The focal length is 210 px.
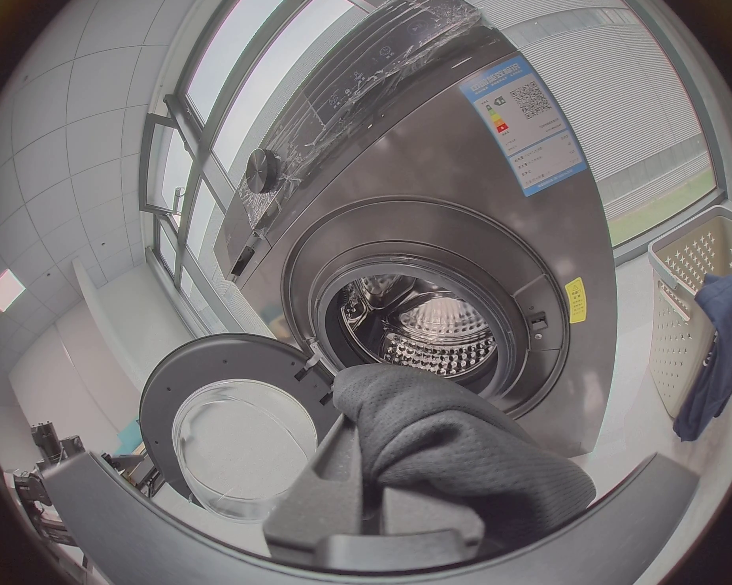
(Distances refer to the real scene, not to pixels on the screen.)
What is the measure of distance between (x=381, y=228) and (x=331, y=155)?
9.4 centimetres

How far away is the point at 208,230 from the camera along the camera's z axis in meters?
1.669

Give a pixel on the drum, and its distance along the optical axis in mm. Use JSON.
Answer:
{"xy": [421, 325], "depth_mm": 611}

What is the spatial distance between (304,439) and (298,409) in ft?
0.194

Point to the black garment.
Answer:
(453, 448)

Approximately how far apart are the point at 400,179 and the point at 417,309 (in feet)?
1.554

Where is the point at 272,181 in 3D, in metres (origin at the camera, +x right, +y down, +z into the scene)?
(-0.117, -0.141, 0.227)

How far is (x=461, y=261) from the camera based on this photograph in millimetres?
203

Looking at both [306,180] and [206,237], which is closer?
[306,180]

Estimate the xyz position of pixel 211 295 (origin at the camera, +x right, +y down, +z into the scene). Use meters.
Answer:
(-1.928, 0.037, 2.194)

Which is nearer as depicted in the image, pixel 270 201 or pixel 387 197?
pixel 387 197

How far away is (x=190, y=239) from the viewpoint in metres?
1.921

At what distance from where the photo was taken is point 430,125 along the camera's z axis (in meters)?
0.141

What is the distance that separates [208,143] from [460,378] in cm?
206.9

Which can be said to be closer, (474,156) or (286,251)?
(474,156)

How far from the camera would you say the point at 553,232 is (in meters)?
0.139

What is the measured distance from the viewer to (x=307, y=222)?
24.9cm

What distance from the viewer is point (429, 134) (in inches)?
5.74

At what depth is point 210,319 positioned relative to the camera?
2.671 m
